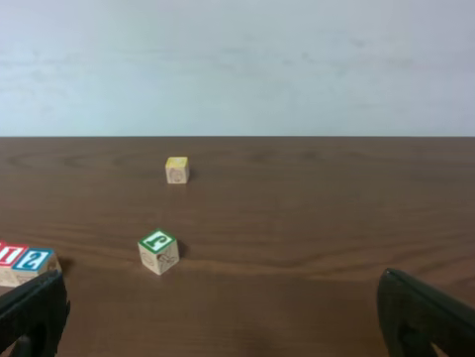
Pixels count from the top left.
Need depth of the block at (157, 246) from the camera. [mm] 329 mm
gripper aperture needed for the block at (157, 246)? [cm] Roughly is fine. 4 cm
